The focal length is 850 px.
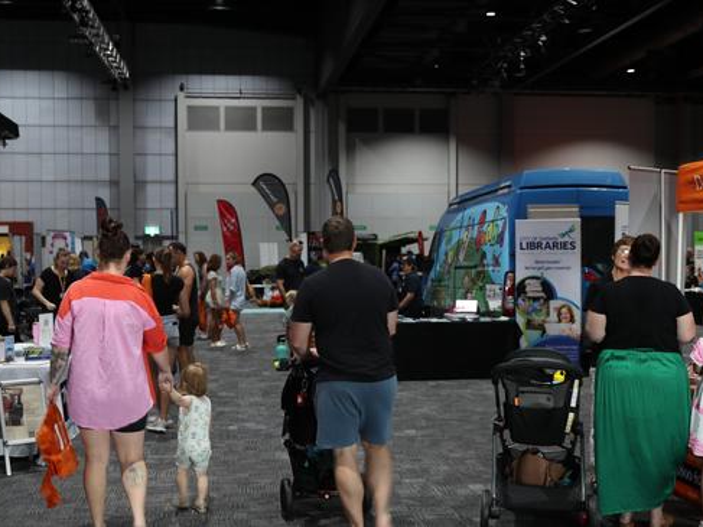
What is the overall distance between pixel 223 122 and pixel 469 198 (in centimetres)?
1460

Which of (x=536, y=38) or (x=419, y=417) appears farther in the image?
(x=536, y=38)

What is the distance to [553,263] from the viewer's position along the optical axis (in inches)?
344

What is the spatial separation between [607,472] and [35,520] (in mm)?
2812

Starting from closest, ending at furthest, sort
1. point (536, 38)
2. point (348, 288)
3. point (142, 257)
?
point (348, 288) < point (142, 257) < point (536, 38)

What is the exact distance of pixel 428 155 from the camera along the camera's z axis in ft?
81.6

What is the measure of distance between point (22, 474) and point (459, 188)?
67.6 ft

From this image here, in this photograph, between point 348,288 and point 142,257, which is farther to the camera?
point 142,257

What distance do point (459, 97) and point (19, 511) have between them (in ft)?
71.5

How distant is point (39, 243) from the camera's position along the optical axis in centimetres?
2265

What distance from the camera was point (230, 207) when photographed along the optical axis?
19.3 meters

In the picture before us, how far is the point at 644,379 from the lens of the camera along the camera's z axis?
3724mm

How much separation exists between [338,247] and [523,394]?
1155 millimetres

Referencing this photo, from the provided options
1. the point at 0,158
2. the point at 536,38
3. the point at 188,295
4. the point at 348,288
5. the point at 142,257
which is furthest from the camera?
the point at 0,158

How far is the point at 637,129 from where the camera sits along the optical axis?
25.1m

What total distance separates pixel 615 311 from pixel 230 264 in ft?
30.2

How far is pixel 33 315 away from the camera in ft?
30.8

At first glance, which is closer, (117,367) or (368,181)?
(117,367)

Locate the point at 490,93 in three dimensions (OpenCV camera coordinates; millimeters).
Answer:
(3948, -4856, 24375)

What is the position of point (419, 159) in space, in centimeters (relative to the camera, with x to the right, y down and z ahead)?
(197, -303, 2487)

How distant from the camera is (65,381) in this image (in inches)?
153

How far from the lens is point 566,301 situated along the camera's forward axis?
8801 millimetres

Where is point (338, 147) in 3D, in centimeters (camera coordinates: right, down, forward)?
(-37, -332, 2451)
